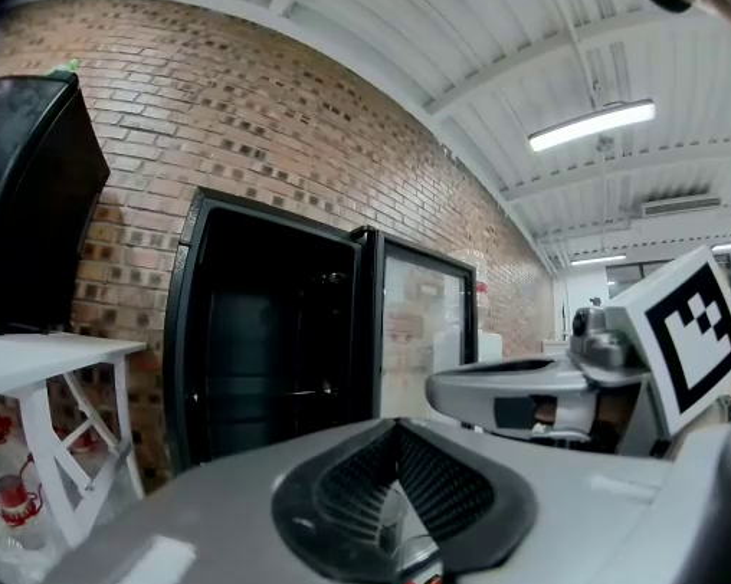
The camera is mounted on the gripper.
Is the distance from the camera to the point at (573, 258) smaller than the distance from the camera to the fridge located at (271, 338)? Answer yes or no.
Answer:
no
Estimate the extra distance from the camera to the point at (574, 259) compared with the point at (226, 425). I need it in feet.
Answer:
approx. 9.8 ft
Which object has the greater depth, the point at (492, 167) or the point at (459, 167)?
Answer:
the point at (492, 167)
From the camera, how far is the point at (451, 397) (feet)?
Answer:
approx. 0.3 ft
